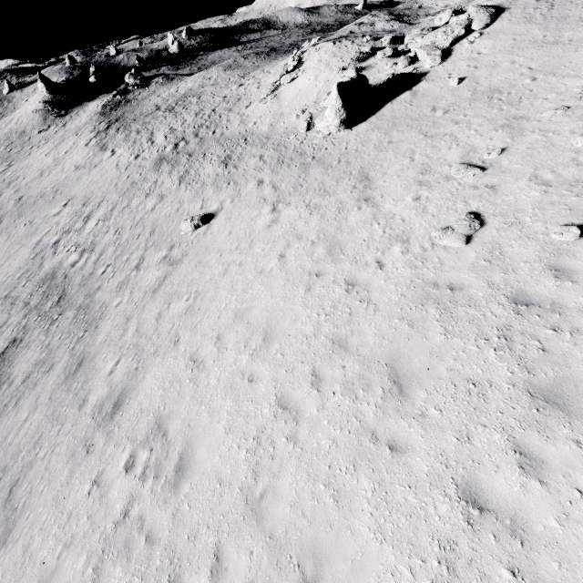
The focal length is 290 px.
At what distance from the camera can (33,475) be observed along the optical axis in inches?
380

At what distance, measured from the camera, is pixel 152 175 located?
2395cm

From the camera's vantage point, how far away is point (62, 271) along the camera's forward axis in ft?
63.6

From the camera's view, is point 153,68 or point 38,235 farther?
point 153,68

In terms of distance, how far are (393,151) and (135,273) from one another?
48.3 ft

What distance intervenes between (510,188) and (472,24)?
1431 centimetres

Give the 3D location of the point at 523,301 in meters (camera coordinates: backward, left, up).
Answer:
(-6.41, -5.10, -0.21)

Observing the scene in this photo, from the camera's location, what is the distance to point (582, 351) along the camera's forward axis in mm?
5320

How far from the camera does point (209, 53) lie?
72812mm

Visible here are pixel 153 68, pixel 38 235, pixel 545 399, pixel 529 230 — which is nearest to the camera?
pixel 545 399

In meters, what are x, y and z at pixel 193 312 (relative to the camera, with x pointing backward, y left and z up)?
(-11.91, 4.00, -0.87)

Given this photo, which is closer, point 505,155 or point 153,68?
point 505,155

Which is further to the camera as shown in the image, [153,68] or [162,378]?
[153,68]

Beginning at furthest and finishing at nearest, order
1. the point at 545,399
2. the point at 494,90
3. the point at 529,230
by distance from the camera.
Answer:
the point at 494,90 > the point at 529,230 > the point at 545,399

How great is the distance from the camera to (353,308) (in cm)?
845

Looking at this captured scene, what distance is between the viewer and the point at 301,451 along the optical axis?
645cm

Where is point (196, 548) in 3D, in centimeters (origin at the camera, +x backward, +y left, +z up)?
(-616, 201, -544)

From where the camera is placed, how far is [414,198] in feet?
34.4

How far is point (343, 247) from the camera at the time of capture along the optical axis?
10523 mm

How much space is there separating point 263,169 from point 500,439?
17.2m

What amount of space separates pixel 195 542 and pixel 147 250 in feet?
49.8

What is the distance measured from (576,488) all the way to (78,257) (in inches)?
980

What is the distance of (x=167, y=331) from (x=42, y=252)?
686 inches
